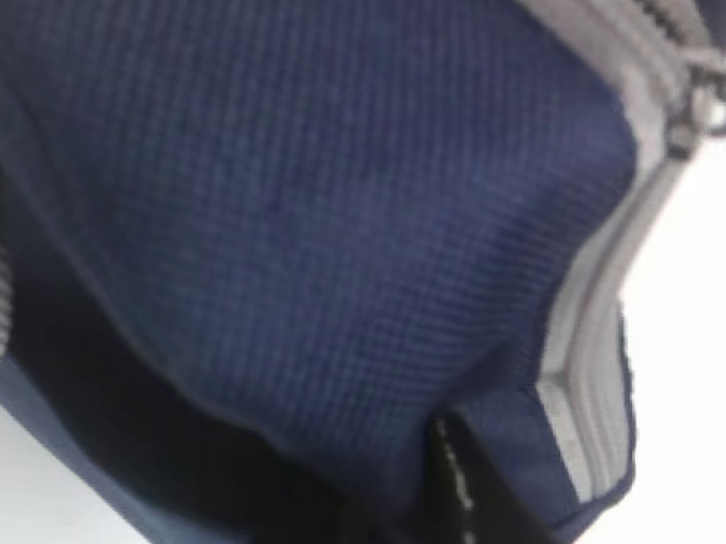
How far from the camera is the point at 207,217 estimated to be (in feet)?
0.266

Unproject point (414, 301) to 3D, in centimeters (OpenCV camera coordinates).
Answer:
(0.6, 0.4, 9.0)

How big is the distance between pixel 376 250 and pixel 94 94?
36mm

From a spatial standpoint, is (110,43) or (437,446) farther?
(437,446)

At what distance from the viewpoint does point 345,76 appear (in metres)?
0.085

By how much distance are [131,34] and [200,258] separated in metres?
0.025

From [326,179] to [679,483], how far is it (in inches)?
14.41

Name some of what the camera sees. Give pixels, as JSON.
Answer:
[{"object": "grey zipper band", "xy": [594, 315]}]

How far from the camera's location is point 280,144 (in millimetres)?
82

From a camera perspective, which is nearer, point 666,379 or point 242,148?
point 242,148

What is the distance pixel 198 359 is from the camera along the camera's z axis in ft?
0.274

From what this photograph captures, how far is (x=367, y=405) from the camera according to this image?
0.092 metres

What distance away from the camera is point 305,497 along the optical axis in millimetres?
90

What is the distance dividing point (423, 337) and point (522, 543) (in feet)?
0.089

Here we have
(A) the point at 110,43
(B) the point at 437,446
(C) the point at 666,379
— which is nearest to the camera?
(A) the point at 110,43

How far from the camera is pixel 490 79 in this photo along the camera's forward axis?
0.091 metres

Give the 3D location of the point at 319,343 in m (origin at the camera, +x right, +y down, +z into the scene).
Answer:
(-0.005, 0.009, 0.086)

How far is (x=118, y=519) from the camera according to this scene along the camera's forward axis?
0.292 m
